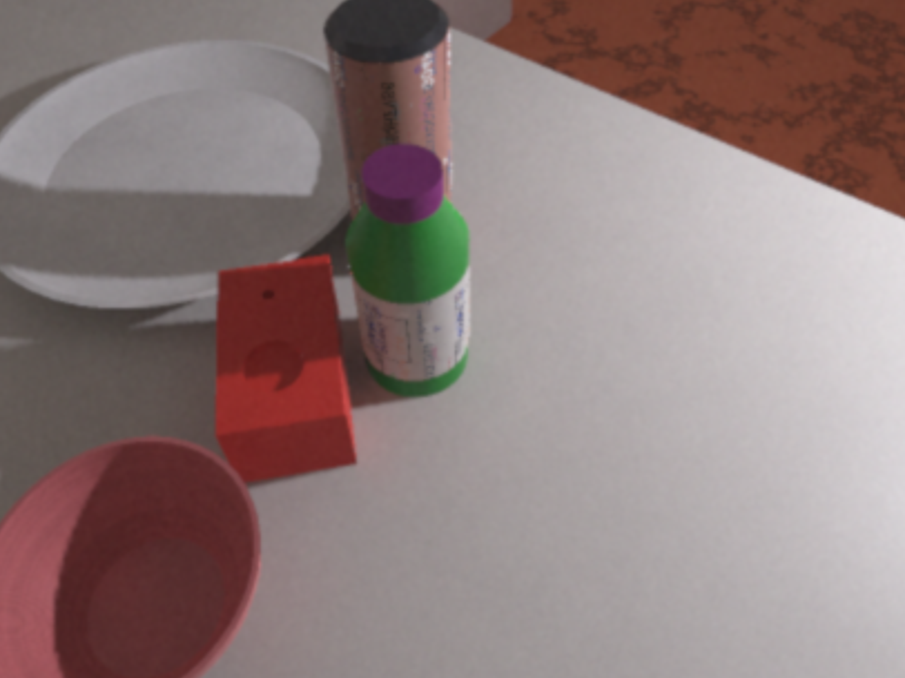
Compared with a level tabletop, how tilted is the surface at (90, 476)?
about 73 deg

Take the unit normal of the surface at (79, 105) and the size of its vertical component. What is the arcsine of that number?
about 65 deg

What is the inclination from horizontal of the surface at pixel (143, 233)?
about 0 deg

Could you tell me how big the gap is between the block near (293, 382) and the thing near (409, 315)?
about 0.4 inches

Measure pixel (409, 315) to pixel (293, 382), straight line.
about 2.3 inches

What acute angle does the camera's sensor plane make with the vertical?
about 54 deg

